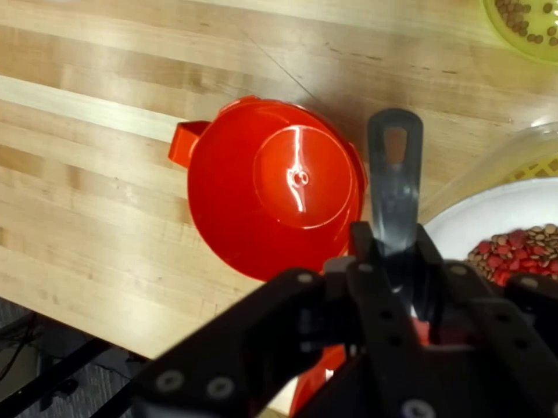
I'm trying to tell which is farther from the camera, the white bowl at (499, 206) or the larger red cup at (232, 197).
larger red cup

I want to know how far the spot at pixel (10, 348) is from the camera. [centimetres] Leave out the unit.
163.8

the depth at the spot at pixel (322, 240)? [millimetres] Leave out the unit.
361

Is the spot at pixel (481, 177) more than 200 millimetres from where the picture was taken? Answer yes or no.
yes

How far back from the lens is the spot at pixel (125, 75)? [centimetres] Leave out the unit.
42.8

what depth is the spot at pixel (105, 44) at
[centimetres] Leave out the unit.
42.8

